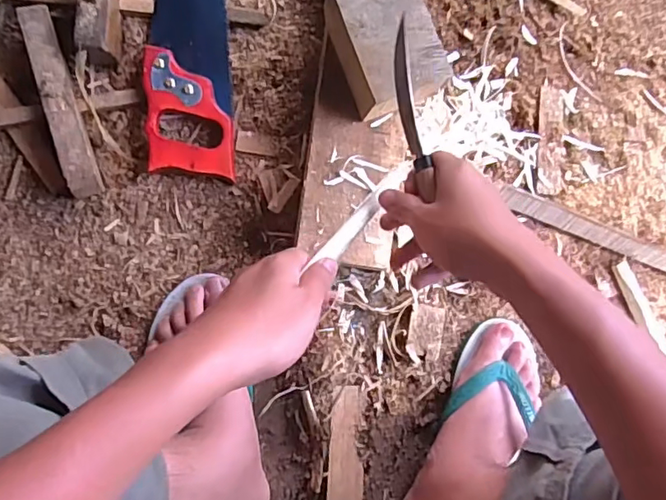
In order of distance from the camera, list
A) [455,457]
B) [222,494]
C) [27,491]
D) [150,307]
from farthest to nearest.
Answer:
[150,307], [455,457], [222,494], [27,491]

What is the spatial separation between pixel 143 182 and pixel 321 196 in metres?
0.200

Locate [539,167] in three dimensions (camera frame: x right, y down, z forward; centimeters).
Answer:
(23.2, -9.3, 60.2)

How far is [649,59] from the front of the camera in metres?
0.627

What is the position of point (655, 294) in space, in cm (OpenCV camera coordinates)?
(37.1, 5.2, 61.3)

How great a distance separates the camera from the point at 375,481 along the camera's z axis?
582mm

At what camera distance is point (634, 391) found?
0.906 feet

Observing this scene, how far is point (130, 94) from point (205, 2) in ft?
0.422

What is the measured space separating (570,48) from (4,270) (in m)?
0.670

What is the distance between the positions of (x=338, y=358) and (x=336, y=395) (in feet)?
0.126

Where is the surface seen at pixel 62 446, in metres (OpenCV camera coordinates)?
(-0.118, 0.086, 0.247)

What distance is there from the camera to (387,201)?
429mm

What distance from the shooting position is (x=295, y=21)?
609 millimetres

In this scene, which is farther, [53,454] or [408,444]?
[408,444]

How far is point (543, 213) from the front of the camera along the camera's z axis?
1.875 feet

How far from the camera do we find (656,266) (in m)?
0.592

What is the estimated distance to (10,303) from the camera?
22.47 inches

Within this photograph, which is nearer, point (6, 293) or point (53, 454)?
point (53, 454)

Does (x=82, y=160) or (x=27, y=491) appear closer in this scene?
(x=27, y=491)

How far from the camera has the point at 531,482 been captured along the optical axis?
0.453 metres

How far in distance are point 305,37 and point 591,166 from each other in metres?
0.353

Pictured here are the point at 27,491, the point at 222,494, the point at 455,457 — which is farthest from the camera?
the point at 455,457

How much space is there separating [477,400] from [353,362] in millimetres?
134
